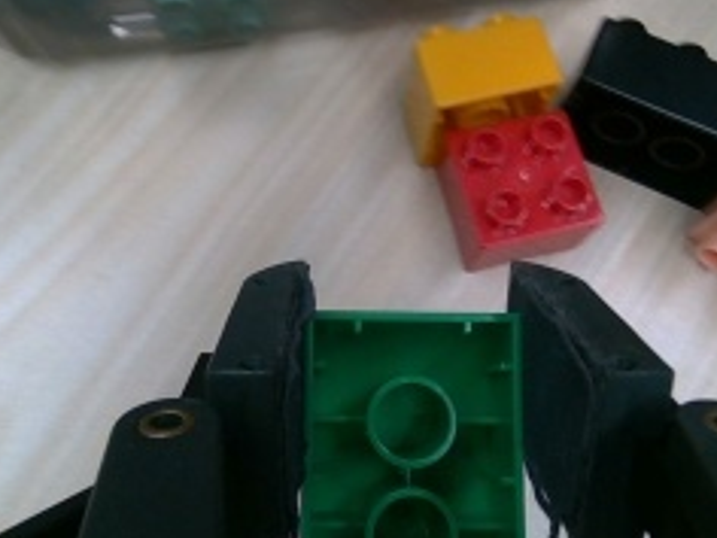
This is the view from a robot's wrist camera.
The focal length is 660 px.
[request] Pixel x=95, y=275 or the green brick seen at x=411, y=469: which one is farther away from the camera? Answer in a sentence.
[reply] Looking at pixel x=95, y=275 and the green brick seen at x=411, y=469, the one further back is pixel x=95, y=275.
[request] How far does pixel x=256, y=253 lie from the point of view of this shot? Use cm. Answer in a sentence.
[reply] Relative to the camera, pixel x=256, y=253 sits at a depth of 17.5 centimeters.
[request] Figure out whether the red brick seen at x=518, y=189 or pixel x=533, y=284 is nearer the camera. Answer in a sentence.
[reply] Weighing pixel x=533, y=284 against the red brick seen at x=518, y=189 for camera distance, the nearer is pixel x=533, y=284.
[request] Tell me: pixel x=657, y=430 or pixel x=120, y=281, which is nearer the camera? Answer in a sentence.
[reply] Comparing pixel x=657, y=430 and pixel x=120, y=281, the smaller distance from the camera belongs to pixel x=657, y=430.
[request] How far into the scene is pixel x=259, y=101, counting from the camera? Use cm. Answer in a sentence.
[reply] The depth at pixel x=259, y=101 is 18.8 centimeters.
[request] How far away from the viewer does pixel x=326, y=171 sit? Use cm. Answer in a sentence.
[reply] In camera coordinates, pixel x=326, y=171 has a depth of 18.2 centimeters.
